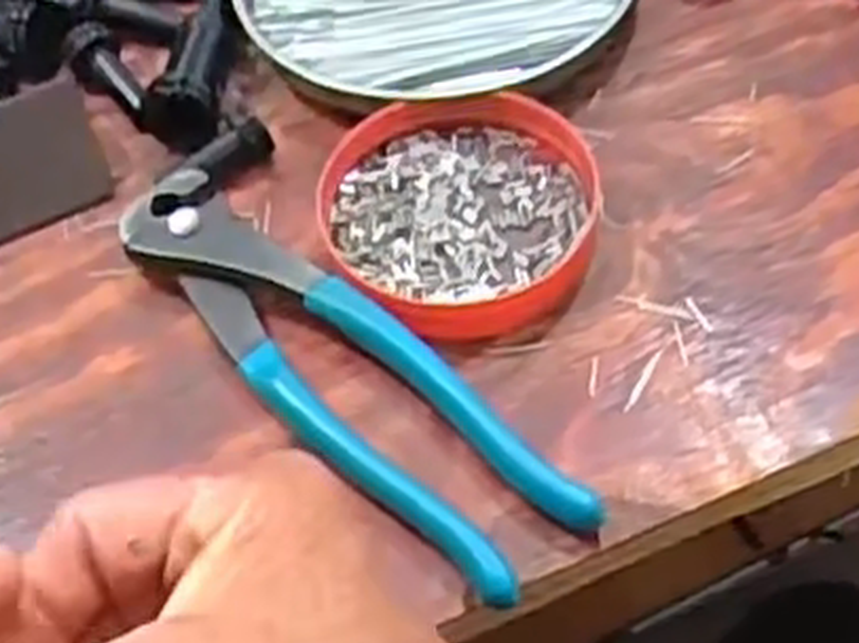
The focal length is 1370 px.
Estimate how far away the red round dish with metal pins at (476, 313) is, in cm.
39.5
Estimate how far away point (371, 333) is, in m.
0.362
